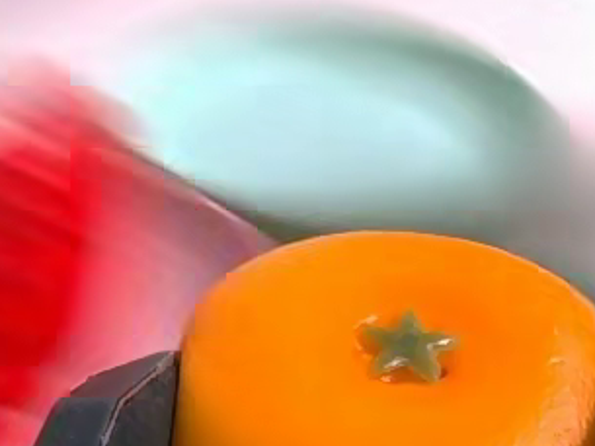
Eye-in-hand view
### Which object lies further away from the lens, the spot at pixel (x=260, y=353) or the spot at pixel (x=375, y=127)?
spot at pixel (x=375, y=127)

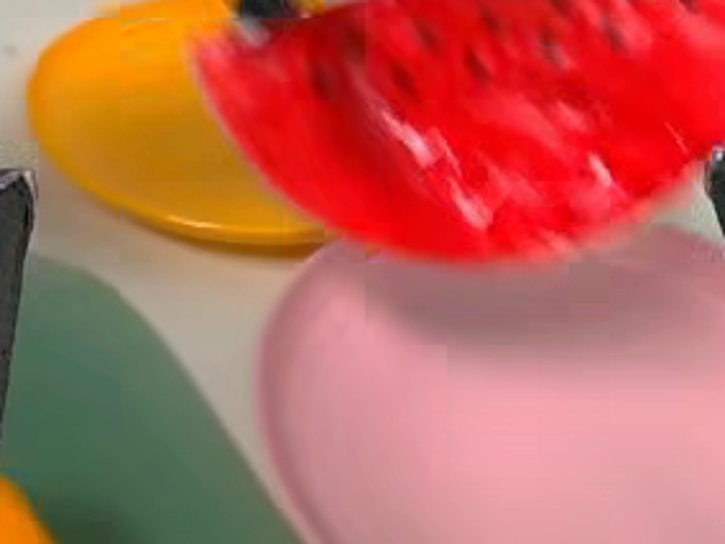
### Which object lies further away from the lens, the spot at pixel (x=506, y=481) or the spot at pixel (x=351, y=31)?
spot at pixel (x=506, y=481)

